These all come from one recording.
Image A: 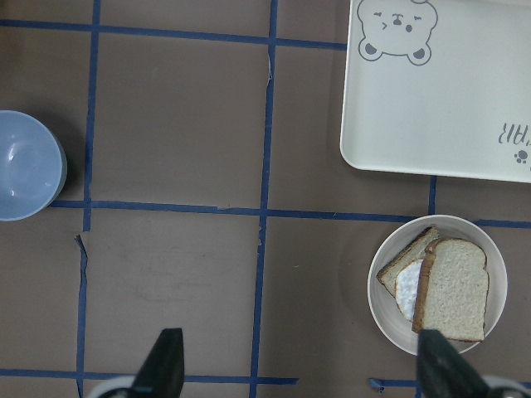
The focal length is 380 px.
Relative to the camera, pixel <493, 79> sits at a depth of 55.1 centimeters.
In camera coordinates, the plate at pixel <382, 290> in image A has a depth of 54.2 centimeters.
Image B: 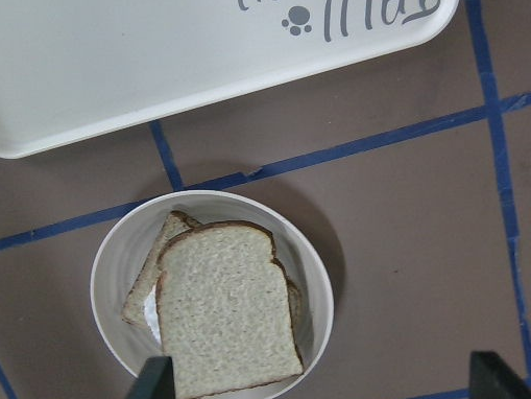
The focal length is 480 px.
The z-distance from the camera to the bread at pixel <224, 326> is 37.7 centimeters.
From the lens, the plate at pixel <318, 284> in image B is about 38.5 centimeters away.
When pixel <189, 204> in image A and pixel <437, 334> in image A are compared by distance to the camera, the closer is pixel <437, 334> in image A.
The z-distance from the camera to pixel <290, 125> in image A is 53.9 centimeters.
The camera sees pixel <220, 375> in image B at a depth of 38.4 centimeters.
